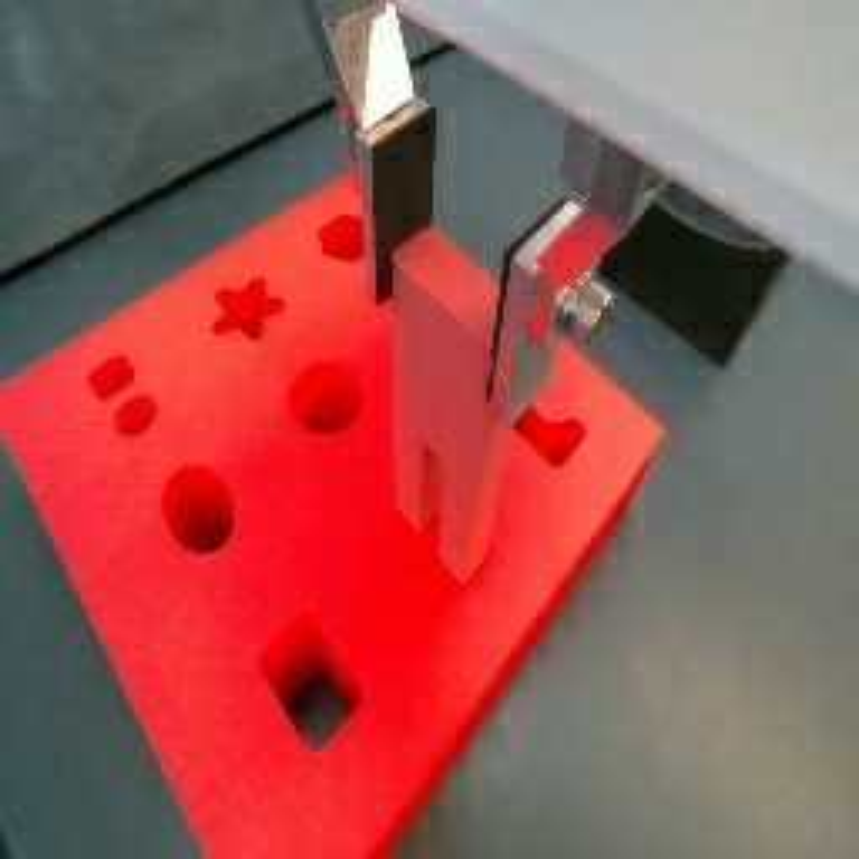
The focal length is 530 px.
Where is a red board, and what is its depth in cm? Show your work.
Pixel: (206, 468)
Opposite edges: (56, 356), (500, 682)
Size in pixels = sqrt((500 - 56)^2 + (682 - 356)^2) = 551 px
Physical size: about 23.4 cm
Distance = focal length * physical size / size in pixels = 530 * 23.4 / 551 = 22.5 cm
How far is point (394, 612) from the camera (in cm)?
20.1
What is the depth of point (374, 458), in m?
0.23
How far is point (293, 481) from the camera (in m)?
0.23
